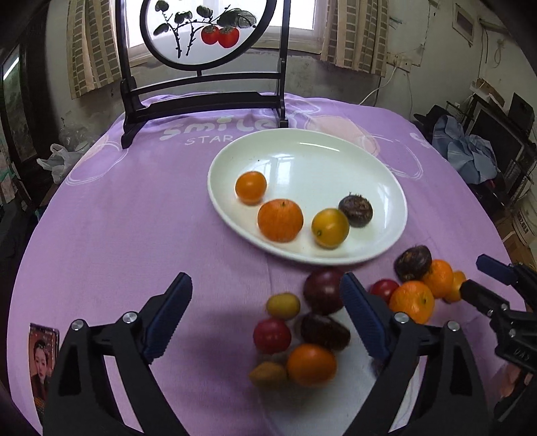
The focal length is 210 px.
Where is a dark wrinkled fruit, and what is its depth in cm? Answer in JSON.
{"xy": [412, 264], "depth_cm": 17.2}
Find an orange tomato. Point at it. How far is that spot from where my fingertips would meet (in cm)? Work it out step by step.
Where the fingertips would meet: pixel (264, 274), depth ≈ 13.1 cm
Orange tomato: pixel (250, 186), depth ≈ 22.6 cm
Forward = object depth − fingertip depth = 22.6 − 13.1 = 9.5 cm
Right of the fingertips ≈ -1.6 cm
Down from the fingertips ≈ -7.2 cm
Straight-line distance = √(forward² + right² + down²) = √(9.5² + (-1.6)² + (-7.2)²) = 12.0 cm
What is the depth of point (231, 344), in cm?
14.9
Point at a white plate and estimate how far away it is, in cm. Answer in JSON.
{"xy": [310, 168], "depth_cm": 29.7}
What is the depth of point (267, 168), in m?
0.291
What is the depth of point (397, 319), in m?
0.066
